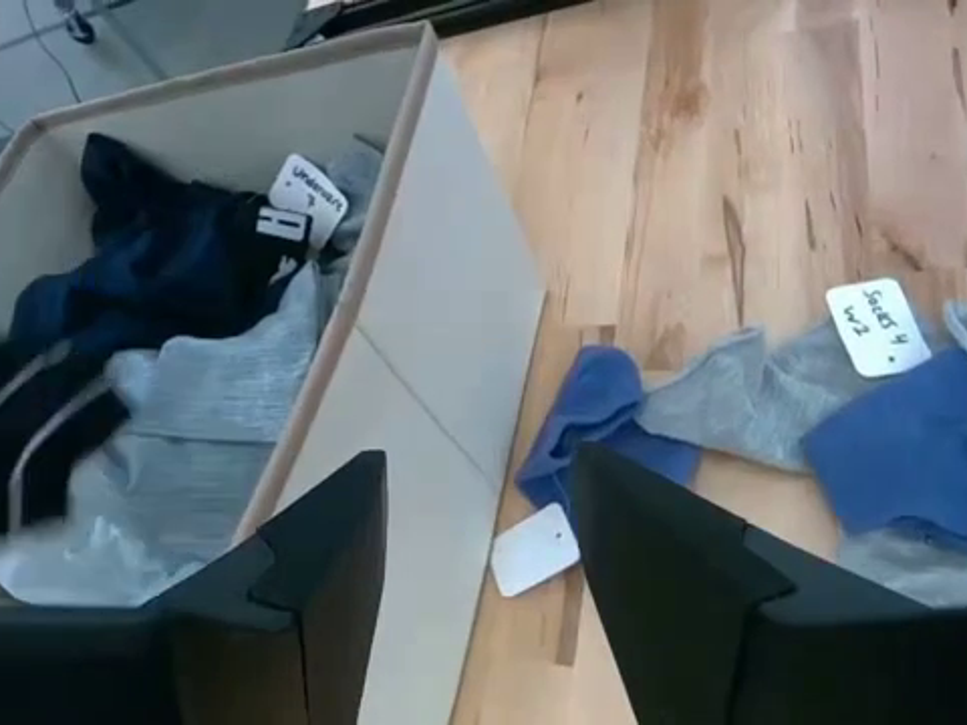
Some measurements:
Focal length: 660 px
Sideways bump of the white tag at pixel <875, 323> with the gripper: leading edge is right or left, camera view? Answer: right
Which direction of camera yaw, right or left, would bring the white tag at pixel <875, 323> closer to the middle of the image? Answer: right
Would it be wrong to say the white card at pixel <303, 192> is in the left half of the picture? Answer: no
